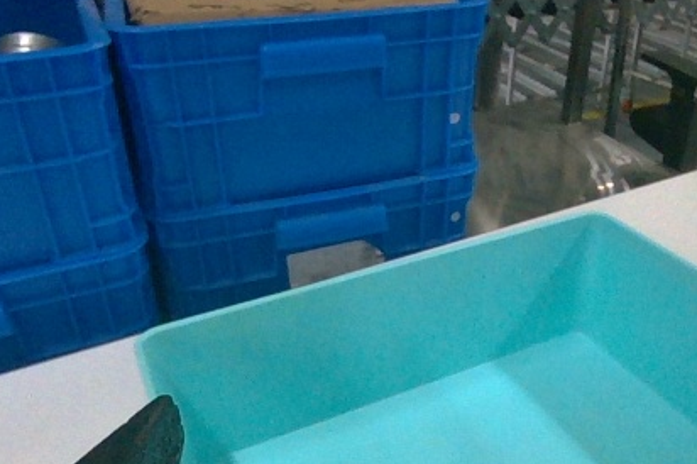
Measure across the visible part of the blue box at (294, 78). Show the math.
Real size: about 30.7 cm
Opposite edges: (127, 105), (476, 49)
Size in the image = sqrt((476 - 127)^2 + (105 - 49)^2) = 353 px
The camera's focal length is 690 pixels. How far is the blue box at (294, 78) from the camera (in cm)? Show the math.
Distance = focal length * real size / size in the image = 690 * 30.7 / 353 = 60.0 cm
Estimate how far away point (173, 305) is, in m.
0.630
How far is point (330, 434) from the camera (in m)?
0.430
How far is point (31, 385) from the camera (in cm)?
47.2
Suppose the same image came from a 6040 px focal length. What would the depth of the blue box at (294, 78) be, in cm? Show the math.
Distance = focal length * real size / size in the image = 6040 * 30.7 / 353 = 525.3 cm
